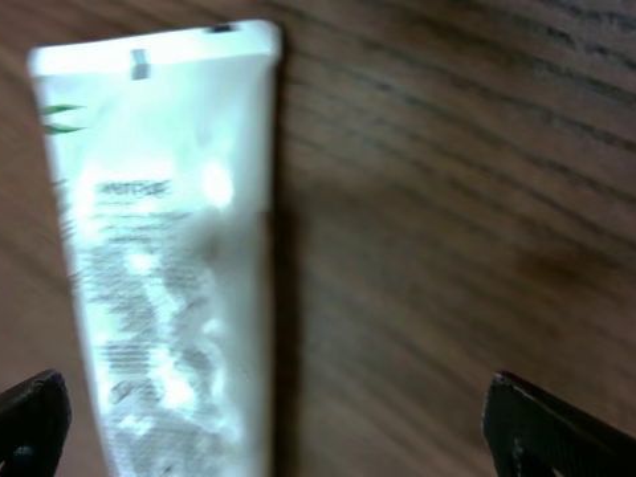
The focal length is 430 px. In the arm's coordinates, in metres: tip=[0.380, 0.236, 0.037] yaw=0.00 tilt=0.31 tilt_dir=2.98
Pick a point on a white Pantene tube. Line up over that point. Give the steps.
White Pantene tube: at (155, 100)
Where the gripper would land: (317, 297)
Offset right in the image ≈ -0.042 m
Offset up in the image ≈ 0.059 m
Image right, in the arm's axes = (cos(yaw), sin(yaw)) = (cos(0.00), sin(0.00)) = (1.000, 0.000)
Image up, in the arm's axes = (-sin(yaw), cos(yaw)) = (0.000, 1.000)
Move = offset right · image right + offset up · image up = -0.042 · (1.000, 0.000) + 0.059 · (0.000, 1.000) = (-0.042, 0.059) m
Goal = tip + move = (0.380, 0.236) + (-0.042, 0.059) = (0.338, 0.295) m
Distance to move = √((-0.042)² + 0.059²) = 0.072 m
Already lined up (within 0.02 m)? 0.072 ≥ 0.02, so no
